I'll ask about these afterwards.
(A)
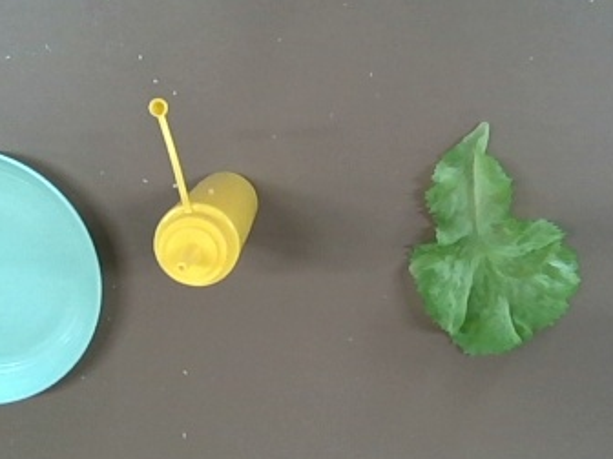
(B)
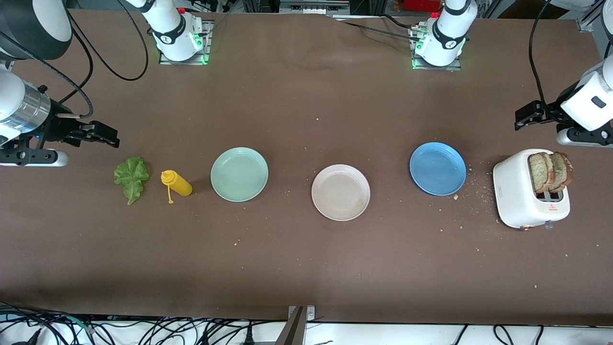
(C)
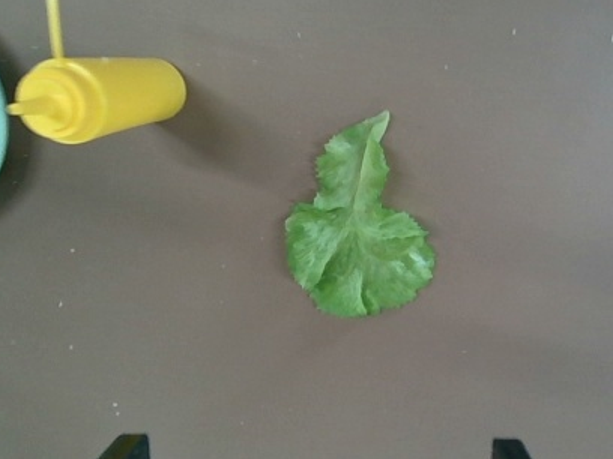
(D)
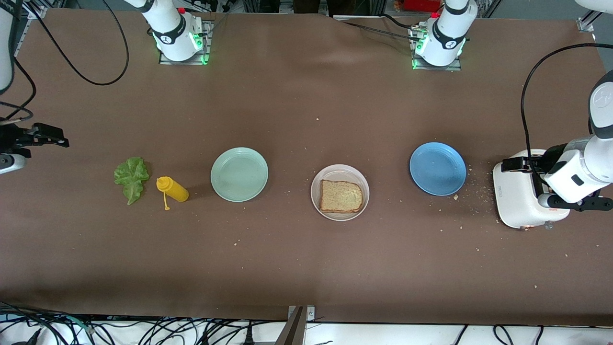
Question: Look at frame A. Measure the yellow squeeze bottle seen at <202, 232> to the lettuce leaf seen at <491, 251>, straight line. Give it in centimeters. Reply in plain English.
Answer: About 24.0 cm apart.

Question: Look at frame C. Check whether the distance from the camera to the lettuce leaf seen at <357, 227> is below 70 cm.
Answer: yep

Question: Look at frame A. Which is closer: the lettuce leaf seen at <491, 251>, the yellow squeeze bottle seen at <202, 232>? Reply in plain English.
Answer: The yellow squeeze bottle is closer.

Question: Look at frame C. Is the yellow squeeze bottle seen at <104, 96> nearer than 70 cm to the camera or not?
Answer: yep

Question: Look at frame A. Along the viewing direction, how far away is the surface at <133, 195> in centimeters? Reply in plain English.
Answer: The surface at <133, 195> sits about 52.7 cm away.

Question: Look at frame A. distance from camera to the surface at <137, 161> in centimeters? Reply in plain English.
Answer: It's roughly 52.1 cm from the lens.

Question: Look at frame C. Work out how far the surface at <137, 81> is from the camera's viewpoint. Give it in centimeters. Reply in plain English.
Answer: Roughly 39.7 cm.

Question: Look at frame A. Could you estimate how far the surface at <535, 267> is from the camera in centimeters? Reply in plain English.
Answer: 52.4 cm from the camera.

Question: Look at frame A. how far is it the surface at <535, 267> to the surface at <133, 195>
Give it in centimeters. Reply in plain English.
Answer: The distance is about 30.3 cm.

